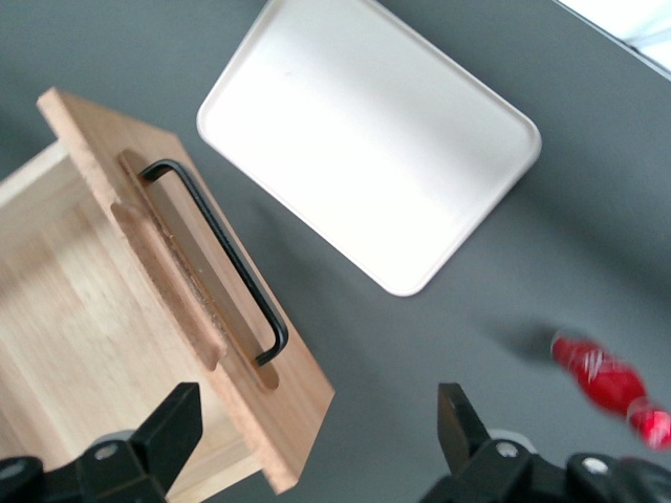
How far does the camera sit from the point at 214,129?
roughly 56.3 centimeters
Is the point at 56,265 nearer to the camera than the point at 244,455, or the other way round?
the point at 244,455
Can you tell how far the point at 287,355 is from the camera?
roughly 35.3 centimeters
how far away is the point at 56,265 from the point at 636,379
roughly 57.1 centimeters
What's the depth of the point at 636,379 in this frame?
roughly 38.7 centimeters
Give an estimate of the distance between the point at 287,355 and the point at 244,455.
roughly 8.5 centimeters
